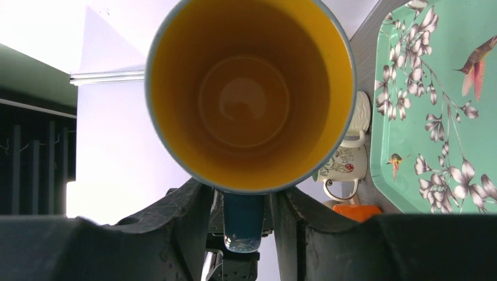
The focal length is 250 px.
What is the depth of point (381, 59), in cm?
45.5
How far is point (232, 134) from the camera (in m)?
0.147
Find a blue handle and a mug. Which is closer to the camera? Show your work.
Blue handle: pixel (244, 206), depth ≈ 12.2 cm
Mug: pixel (251, 71), depth ≈ 14.2 cm
Comparison: 12.2 < 14.2
Closer to the camera: blue handle
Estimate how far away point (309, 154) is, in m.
0.108
